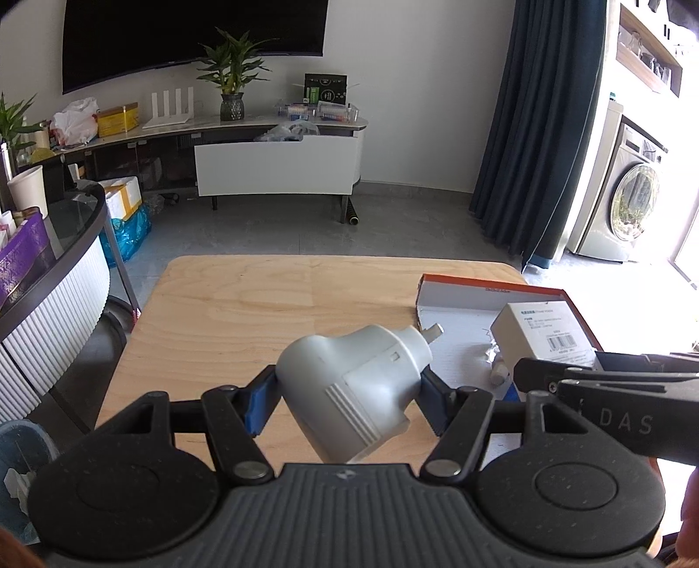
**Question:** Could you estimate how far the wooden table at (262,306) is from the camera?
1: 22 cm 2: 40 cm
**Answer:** 2

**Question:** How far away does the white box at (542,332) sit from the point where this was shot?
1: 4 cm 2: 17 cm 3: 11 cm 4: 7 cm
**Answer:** 2

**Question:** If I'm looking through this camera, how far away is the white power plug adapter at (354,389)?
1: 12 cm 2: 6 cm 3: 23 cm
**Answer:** 1

